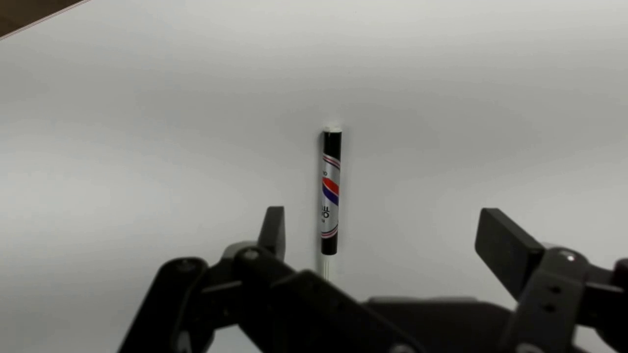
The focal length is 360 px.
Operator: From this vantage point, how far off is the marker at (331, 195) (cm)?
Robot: The depth is 31.9cm.
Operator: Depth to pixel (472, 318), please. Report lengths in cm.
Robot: The camera is 9.0cm from pixel (472, 318).
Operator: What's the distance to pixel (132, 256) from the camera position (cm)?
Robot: It's roughly 34.8cm from the lens.
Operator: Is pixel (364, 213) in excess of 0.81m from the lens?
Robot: No
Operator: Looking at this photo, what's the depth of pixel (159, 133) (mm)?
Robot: Somewhere near 317mm.
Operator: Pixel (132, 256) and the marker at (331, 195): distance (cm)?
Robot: Roughly 20.3cm in a straight line.
